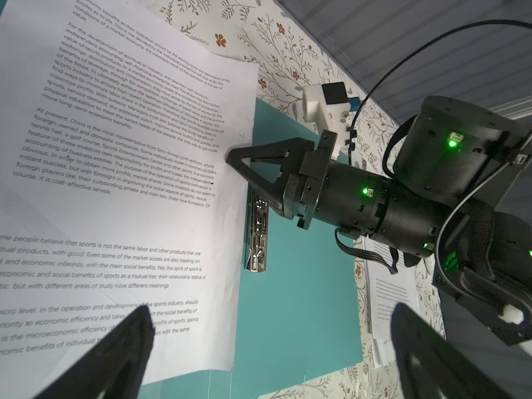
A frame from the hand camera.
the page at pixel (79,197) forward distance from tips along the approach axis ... 96 millimeters
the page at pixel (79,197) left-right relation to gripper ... left
